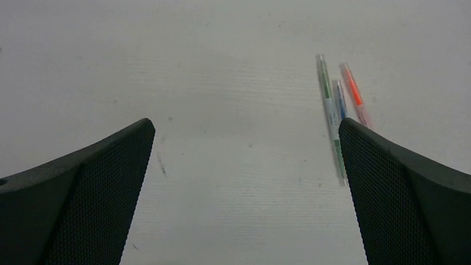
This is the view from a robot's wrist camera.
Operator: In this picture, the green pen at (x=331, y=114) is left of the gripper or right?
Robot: Right!
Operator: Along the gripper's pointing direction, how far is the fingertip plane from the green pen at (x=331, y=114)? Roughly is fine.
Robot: Approximately 14 cm.
